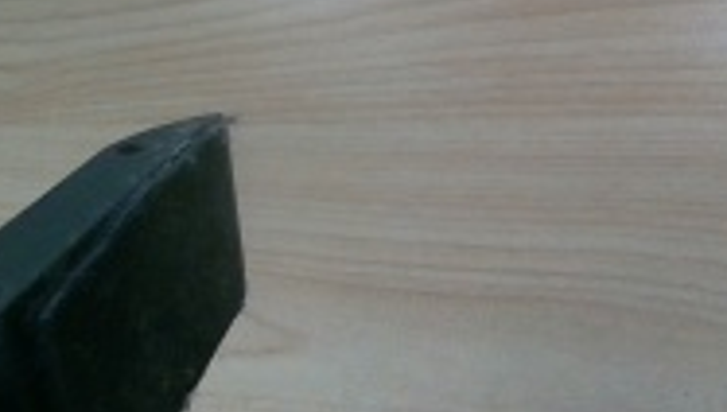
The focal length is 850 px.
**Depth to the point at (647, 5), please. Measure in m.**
about 0.175 metres

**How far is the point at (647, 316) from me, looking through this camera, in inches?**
about 5.3 inches

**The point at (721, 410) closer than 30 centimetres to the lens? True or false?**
true

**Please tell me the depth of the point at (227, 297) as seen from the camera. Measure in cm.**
about 9.9 centimetres

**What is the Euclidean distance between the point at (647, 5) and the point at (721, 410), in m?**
about 0.092 metres

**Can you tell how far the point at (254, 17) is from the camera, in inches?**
about 8.6 inches

